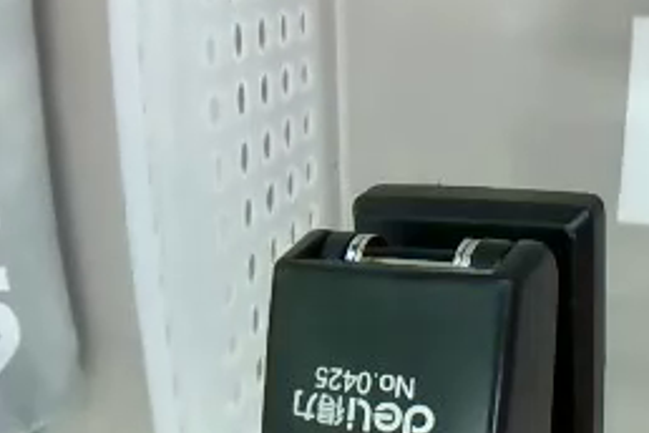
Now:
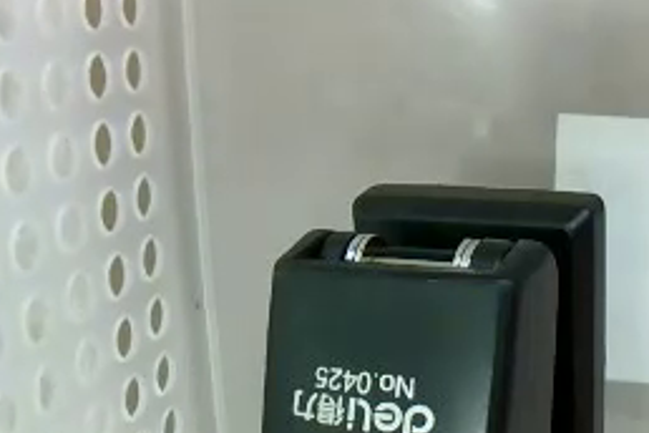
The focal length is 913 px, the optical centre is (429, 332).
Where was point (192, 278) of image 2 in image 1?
[331, 143]
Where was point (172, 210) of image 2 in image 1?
[320, 85]
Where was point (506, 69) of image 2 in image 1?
out of view
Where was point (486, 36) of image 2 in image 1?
out of view
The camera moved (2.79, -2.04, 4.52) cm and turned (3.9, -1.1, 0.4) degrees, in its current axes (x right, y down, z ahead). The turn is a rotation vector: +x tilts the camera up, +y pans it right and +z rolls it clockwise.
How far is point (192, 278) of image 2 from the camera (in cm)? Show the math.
Same point in image 1: (331, 143)
Lens distortion: small
Without the rotation = (331, 143) rotated by (-3.9, 1.1, -0.4) degrees = (349, 208)
Disparity in x = 349 - 192 = 157 px
Pixels from centre = 349 - 429 = -80 px
Depth = (focal length * move right - pixels from centre * move ahead) / disparity = (913 * 2.79 - (-80) * 4.52) / 157 = (2547.27 - (-361.6)) / 157 = 2908.87 / 157 = 18.5 cm
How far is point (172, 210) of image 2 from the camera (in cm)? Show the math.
Same point in image 1: (320, 85)
Lens distortion: too large to triangulate
Estimated depth: about 17.3 cm
